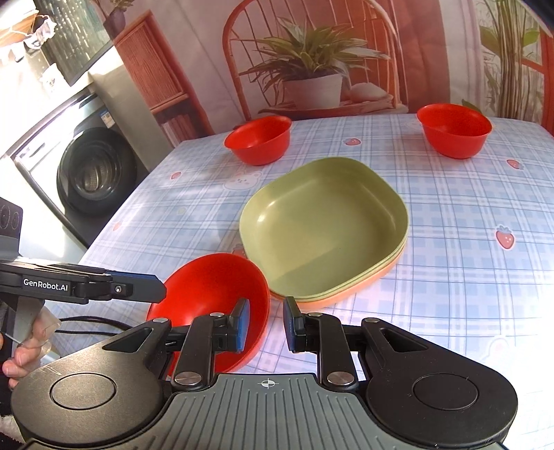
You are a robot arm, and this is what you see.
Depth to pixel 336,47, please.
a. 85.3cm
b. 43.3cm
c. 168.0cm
b
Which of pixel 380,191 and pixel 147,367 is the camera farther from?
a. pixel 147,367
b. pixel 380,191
b
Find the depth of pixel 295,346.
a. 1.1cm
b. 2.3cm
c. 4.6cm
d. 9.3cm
d
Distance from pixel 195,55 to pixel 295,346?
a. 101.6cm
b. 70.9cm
b
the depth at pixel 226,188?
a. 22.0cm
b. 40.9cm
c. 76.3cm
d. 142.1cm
b
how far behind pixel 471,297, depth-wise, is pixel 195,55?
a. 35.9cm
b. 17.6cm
a
